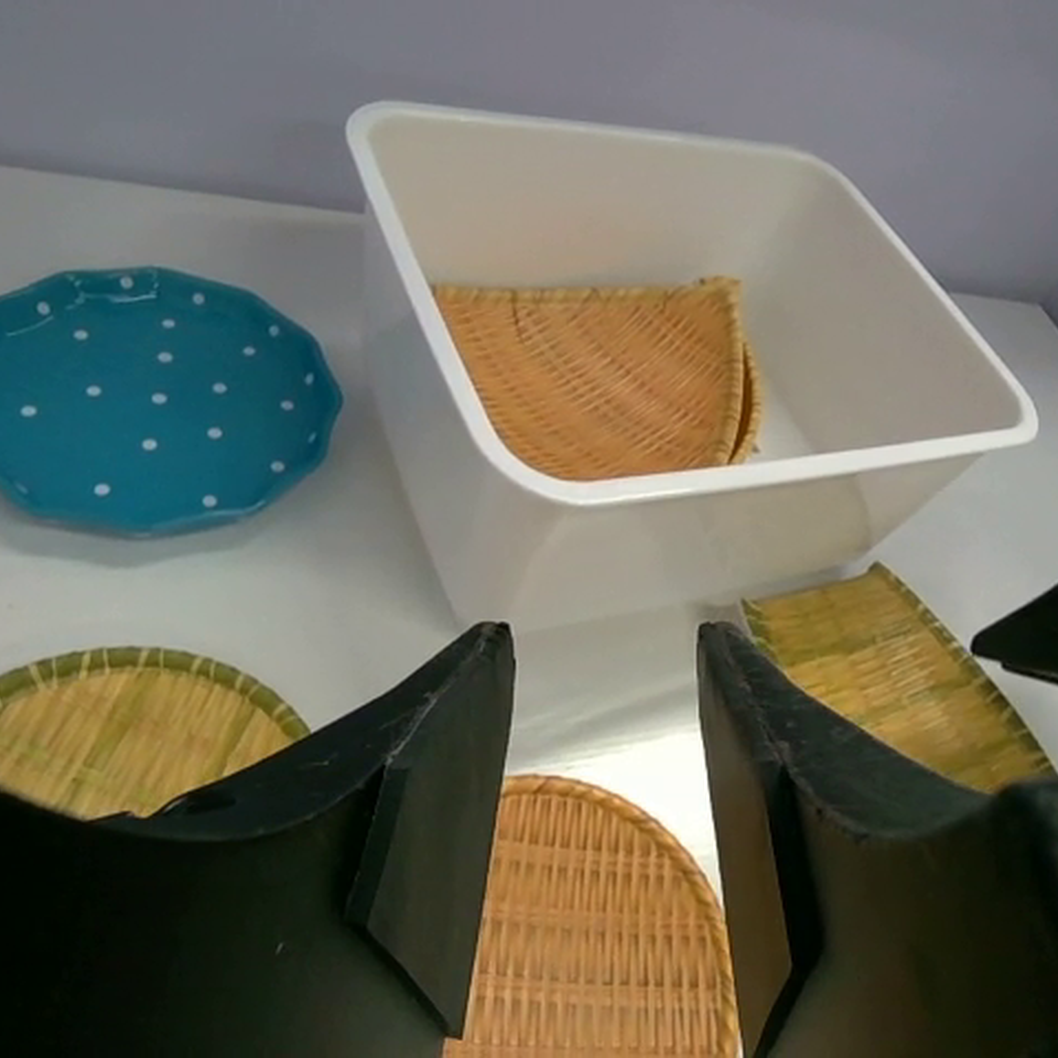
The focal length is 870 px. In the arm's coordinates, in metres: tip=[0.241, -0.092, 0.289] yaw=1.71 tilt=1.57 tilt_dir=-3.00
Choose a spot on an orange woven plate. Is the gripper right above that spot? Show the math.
Orange woven plate: at (600, 384)
Spot straight below the gripper: (395, 989)
Error right in the image ~ 0.067 m
Error up in the image ~ 0.353 m
Image right, in the arm's axes = (cos(yaw), sin(yaw)) = (cos(1.71), sin(1.71)) = (-0.139, 0.990)
Image up, in the arm's axes = (-sin(yaw), cos(yaw)) = (-0.990, -0.139)
Move = error right * image right + error up * image up = 0.067 * (-0.139, 0.990) + 0.353 * (-0.990, -0.139) = (-0.359, 0.017) m
New position = tip + move = (0.241, -0.092) + (-0.359, 0.017) = (-0.118, -0.075) m
Distance to move = sqrt((-0.359)**2 + 0.017**2) = 0.359 m
Lined up (within 0.02 m)? 0.359 >= 0.02, so no
